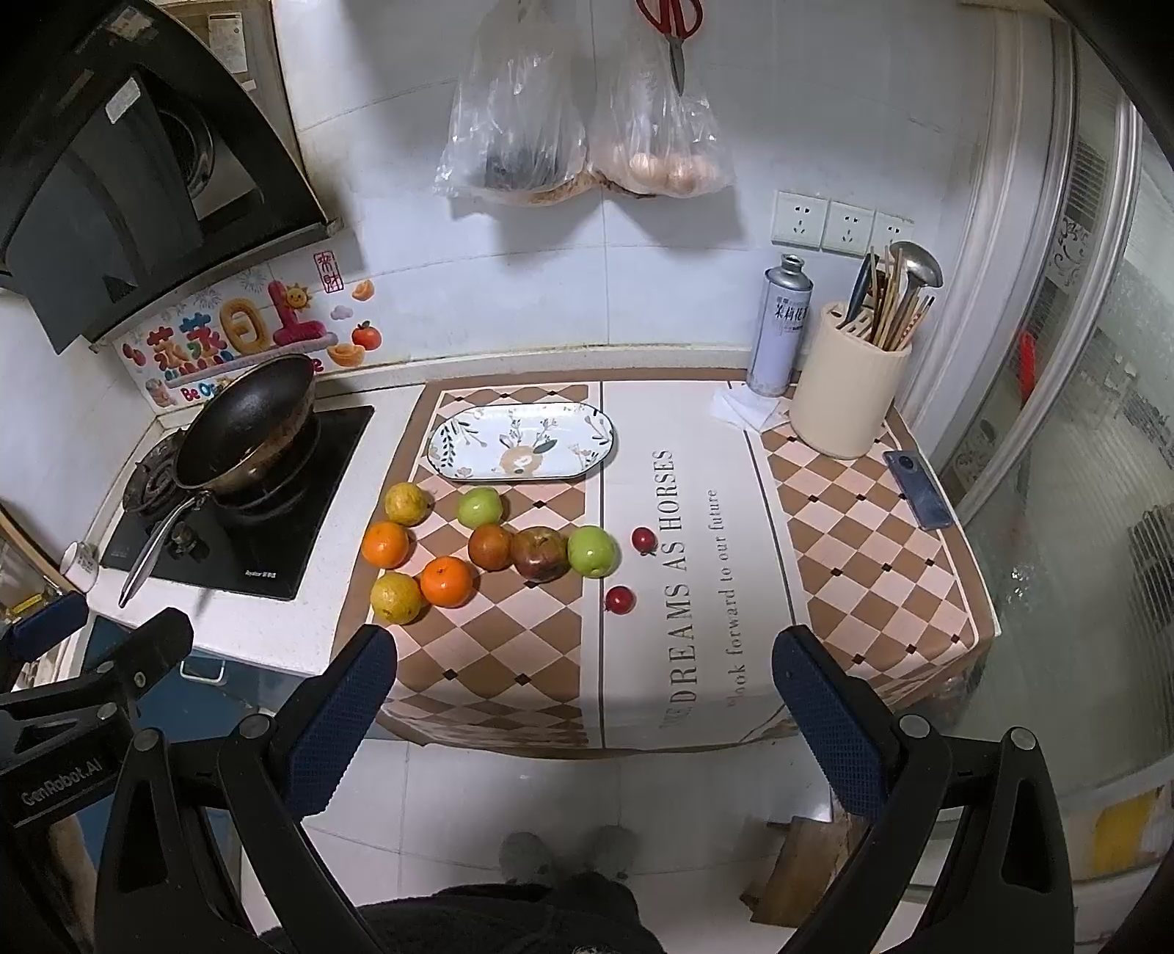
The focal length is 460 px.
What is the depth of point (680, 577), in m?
0.523
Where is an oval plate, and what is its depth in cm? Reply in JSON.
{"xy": [552, 439], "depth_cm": 67.3}
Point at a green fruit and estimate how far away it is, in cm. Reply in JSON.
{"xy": [478, 508], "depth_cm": 55.2}
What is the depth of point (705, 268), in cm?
63.5
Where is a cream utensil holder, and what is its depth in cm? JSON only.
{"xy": [850, 379], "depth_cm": 52.5}
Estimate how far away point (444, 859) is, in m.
0.869
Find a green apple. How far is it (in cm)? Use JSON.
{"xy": [593, 555], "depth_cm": 50.8}
